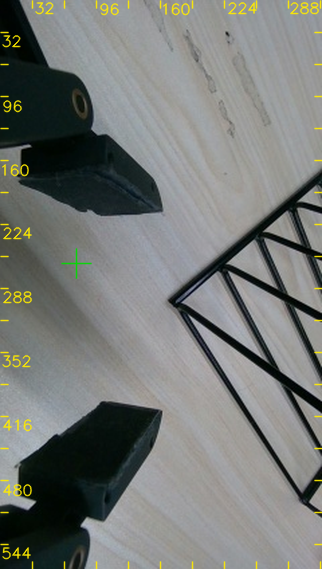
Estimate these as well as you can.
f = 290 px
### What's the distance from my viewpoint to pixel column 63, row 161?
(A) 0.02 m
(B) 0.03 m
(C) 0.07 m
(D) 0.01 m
(C)

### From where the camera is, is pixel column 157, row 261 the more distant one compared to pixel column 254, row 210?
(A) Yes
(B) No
(B)

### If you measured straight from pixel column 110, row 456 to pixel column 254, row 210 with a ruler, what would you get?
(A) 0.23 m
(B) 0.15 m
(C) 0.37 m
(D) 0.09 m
(B)

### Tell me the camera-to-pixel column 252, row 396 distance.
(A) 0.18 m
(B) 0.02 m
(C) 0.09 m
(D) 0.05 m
(A)

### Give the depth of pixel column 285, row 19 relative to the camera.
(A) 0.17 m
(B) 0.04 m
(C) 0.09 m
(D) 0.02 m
(A)

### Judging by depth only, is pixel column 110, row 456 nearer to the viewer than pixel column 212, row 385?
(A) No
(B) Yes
(B)

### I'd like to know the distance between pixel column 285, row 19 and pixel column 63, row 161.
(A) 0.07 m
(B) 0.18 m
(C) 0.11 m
(B)

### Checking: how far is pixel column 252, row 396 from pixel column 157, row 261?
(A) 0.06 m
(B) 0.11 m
(B)

